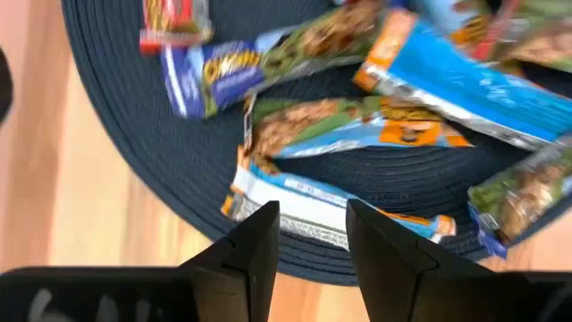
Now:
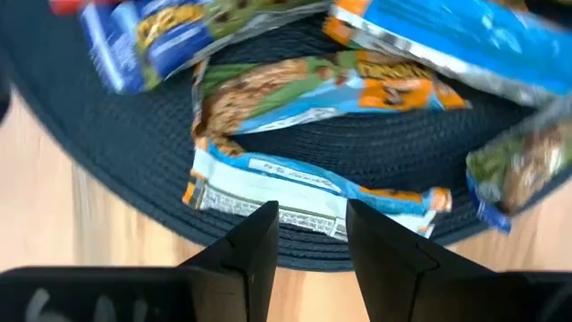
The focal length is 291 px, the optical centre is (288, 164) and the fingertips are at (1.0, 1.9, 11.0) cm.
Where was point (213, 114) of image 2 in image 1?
[260, 138]
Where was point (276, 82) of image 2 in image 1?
[313, 117]
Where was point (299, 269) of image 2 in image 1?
[317, 282]
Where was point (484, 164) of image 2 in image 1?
[484, 196]
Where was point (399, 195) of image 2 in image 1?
[409, 218]
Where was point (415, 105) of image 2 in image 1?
[426, 143]
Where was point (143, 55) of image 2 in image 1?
[205, 89]
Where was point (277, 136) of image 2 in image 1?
[309, 161]
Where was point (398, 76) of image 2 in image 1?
[413, 118]
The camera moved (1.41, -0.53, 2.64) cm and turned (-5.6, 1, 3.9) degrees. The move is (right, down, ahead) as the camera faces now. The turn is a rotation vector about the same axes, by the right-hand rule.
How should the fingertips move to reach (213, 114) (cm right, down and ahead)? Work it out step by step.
Same point in image 1: (260, 138)
Lens distortion: small
With the camera's turn undone = (260, 138) rotated by (5.6, -1, -3.9) degrees = (252, 111)
Shift in x = 252 - 213 = 39 px
Pixels from centre = 252 - 288 = -36 px
Depth = (focal length * move right - pixels from centre * move ahead) / shift = (291 * 1.41 - (-36) * 2.64) / 39 = (410.31 - (-95.04)) / 39 = 505.35 / 39 = 13.0 cm
Right of the camera = (x - centre x) * depth / focal length = (213 - 288) * 13.0 / 291 = -3.4 cm
Down from the camera = (y - centre y) * depth / focal length = (114 - 164) * 13.0 / 291 = -2.2 cm
From the fingertips = (right, down, depth) - fingertips = (-3.4, -2.2, 13.0) - (1.0, 1.9, 11.0) = (-4.4, -4.1, 2.0) cm
Between the fingers? no
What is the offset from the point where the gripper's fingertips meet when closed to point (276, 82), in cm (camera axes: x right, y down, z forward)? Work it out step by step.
Same point in image 1: (313, 117)
Lens distortion: small
With the camera's turn undone = (313, 117) rotated by (5.6, -1, -3.9) degrees = (304, 86)
Shift in x = 304 - 276 = 28 px
Pixels from centre = 304 - 288 = 16 px
Depth = (focal length * move right - pixels from centre * move ahead) / shift = (291 * 1.41 - 16 * 2.64) / 28 = (410.31 - 42.24) / 28 = 368.07 / 28 = 13.1 cm
Right of the camera = (x - centre x) * depth / focal length = (276 - 288) * 13.1 / 291 = -0.5 cm
Down from the camera = (y - centre y) * depth / focal length = (82 - 164) * 13.1 / 291 = -3.7 cm
From the fingertips = (right, down, depth) - fingertips = (-0.5, -3.7, 13.1) - (1.0, 1.9, 11.0) = (-1.5, -5.6, 2.1) cm
Between the fingers? no
